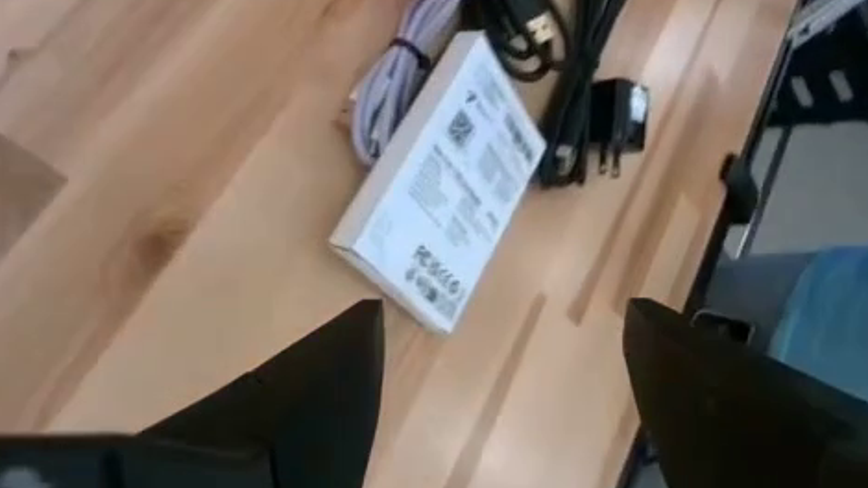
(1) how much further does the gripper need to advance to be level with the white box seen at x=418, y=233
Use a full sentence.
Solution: To be level with the white box, the gripper must still advance 144 mm.
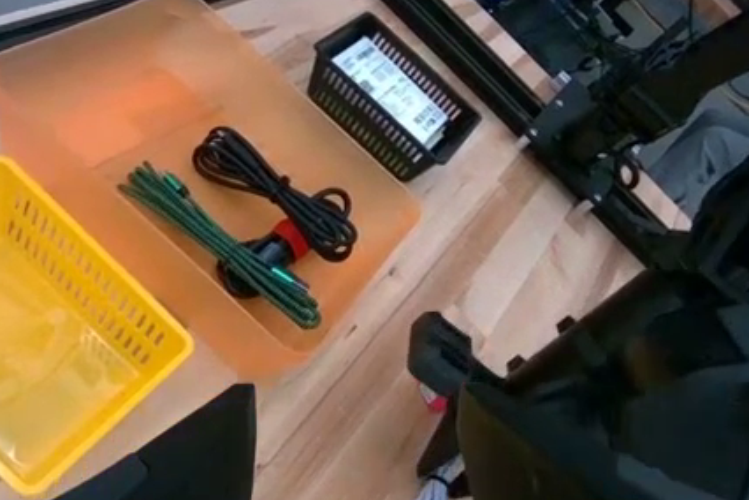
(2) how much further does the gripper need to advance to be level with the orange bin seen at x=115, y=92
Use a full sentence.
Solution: To be level with the orange bin seen at x=115, y=92, the gripper must still advance 366 mm.
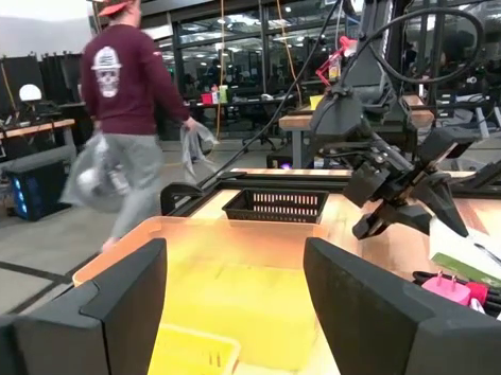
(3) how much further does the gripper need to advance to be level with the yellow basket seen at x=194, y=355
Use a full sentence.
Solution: To be level with the yellow basket seen at x=194, y=355, the gripper must still advance 124 mm.
